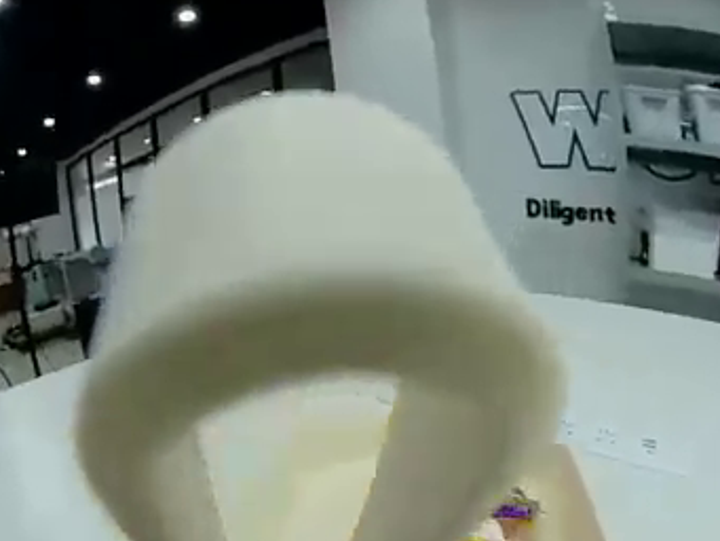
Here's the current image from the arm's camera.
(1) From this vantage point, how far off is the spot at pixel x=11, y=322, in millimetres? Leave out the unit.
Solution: 3408
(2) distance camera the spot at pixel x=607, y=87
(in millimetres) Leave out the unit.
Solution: 2091
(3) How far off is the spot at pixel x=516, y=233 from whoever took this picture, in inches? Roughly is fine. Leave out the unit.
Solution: 99
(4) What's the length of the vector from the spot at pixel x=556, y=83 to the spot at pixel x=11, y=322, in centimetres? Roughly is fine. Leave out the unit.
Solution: 492
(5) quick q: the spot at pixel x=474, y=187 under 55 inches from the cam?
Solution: No.
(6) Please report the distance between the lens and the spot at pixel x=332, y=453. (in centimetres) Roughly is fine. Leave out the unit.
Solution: 30
